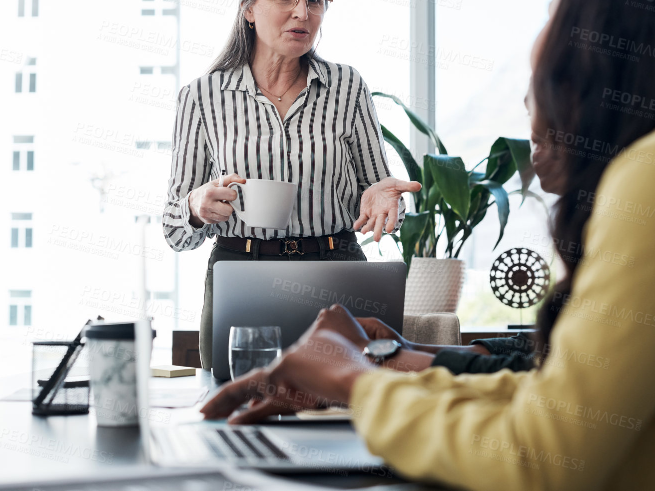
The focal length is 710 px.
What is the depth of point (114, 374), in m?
0.90
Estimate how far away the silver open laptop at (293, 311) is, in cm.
123.4
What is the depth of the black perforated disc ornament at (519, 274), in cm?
239.6
